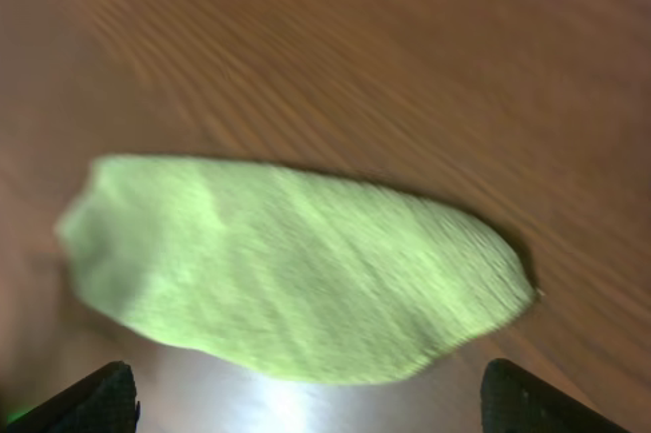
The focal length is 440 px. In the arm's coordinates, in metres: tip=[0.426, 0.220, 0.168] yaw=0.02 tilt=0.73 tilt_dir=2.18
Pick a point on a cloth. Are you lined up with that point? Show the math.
Cloth: pixel (320, 277)
Where the gripper would land, going straight down: (437, 338)
Gap right in the picture: about -0.072 m
Gap up in the picture: about 0.036 m
Picture right, in the arm's axes = (cos(yaw), sin(yaw)) = (cos(0.02), sin(0.02)) = (1.000, 0.020)
Picture up, in the arm's axes = (-sin(yaw), cos(yaw)) = (-0.020, 1.000)
Move = gap right * picture right + gap up * picture up = -0.072 * (1.000, 0.020) + 0.036 * (-0.020, 1.000) = (-0.073, 0.035) m
New position = tip + move = (0.426, 0.220) + (-0.073, 0.035) = (0.353, 0.255) m
Distance to move = sqrt((-0.073)^2 + 0.035^2) = 0.081 m
Lined up (within 0.02 m)? 0.081 >= 0.02, so no
